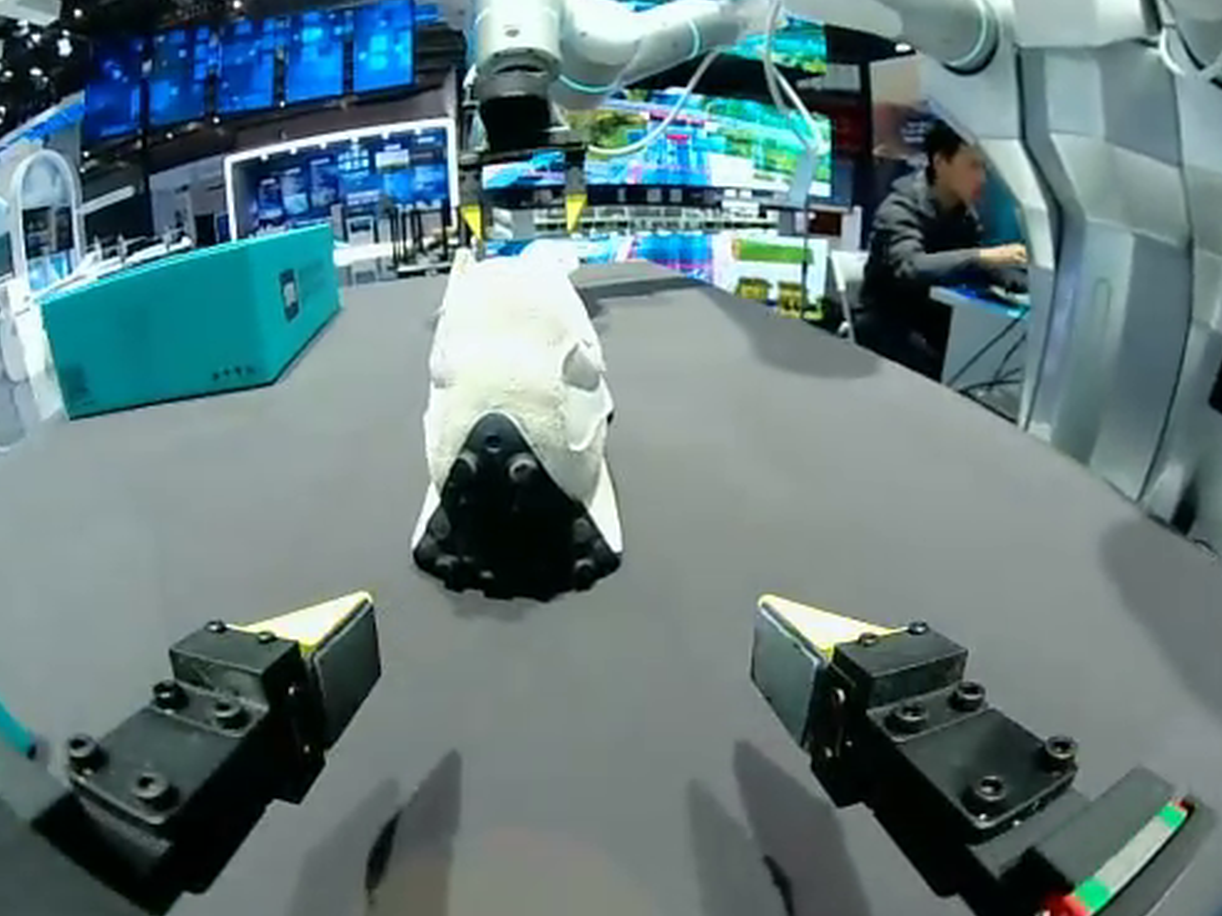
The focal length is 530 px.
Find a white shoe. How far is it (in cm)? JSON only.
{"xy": [521, 504], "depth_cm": 18.2}
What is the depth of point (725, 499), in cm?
26.7
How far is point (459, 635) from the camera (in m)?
0.183
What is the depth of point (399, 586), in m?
0.208
